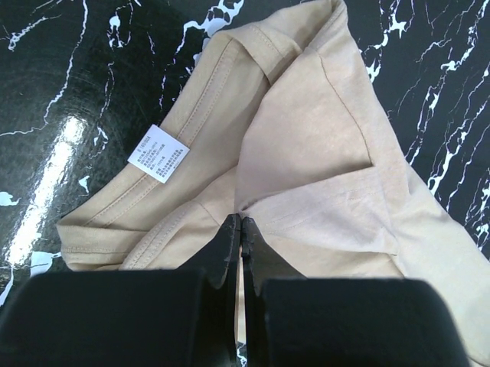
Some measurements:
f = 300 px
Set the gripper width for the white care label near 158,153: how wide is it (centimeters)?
Maybe 3.0 centimetres.

